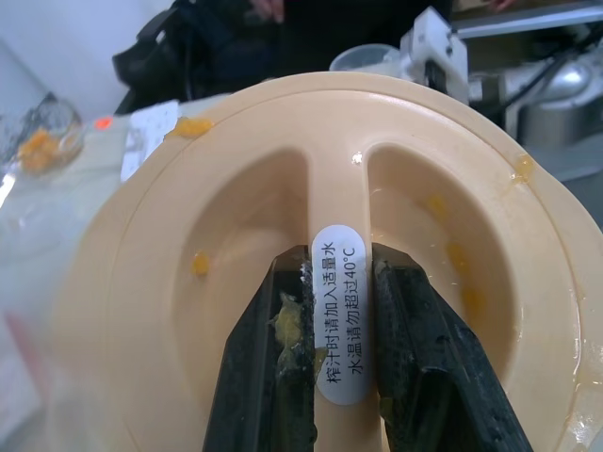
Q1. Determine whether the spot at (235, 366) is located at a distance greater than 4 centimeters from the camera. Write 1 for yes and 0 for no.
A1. 1

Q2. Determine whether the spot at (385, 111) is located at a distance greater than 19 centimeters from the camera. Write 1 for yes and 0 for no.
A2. 0

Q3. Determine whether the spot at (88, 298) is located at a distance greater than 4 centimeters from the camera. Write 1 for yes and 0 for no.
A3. 1

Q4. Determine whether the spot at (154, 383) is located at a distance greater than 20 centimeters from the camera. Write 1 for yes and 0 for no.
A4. 0

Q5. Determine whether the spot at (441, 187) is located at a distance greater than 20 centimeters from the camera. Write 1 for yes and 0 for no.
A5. 0

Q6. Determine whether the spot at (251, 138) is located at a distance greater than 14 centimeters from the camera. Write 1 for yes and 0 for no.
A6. 0

